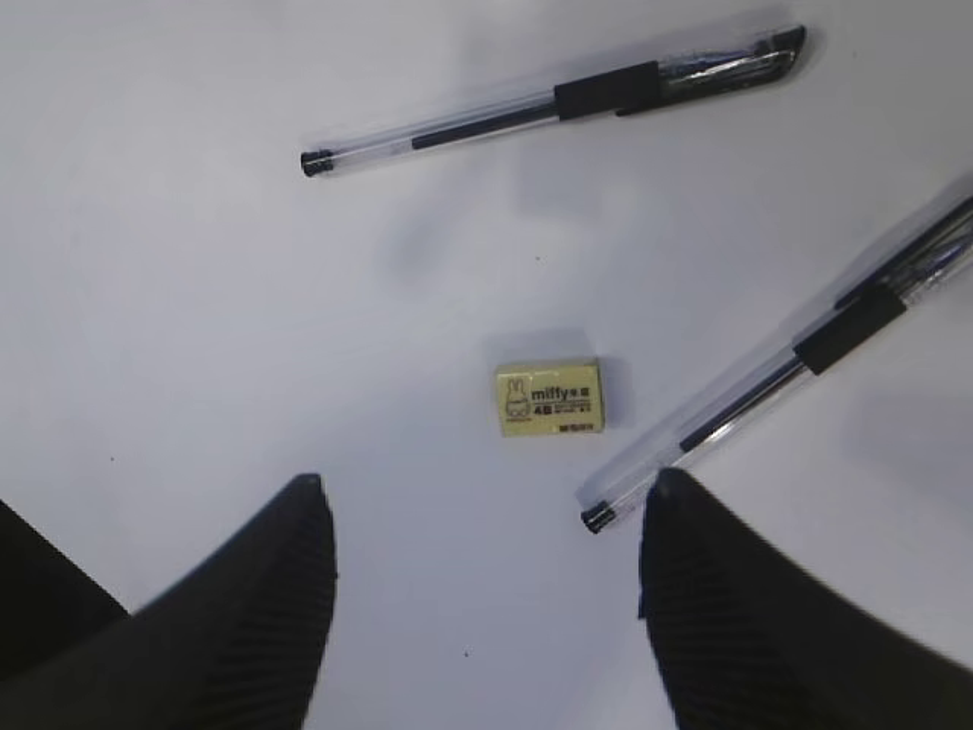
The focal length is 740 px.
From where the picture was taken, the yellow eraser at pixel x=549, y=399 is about 22.9 cm away.
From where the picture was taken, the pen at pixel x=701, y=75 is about 20.8 cm away.
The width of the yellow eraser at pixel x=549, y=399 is 3.2 cm.
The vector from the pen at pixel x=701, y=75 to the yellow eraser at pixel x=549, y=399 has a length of 10.2 cm.
